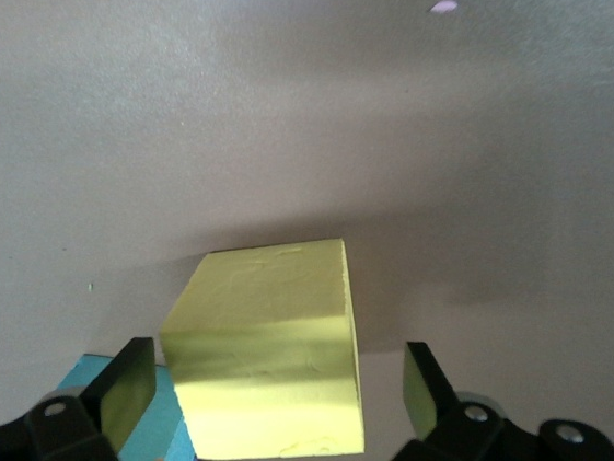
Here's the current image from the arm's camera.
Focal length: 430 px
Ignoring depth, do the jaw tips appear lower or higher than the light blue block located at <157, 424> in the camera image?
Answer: Higher
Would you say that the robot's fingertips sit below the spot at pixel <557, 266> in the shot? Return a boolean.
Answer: True
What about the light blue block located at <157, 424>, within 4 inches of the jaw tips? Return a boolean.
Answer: True
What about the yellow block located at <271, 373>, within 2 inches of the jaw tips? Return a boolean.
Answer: True
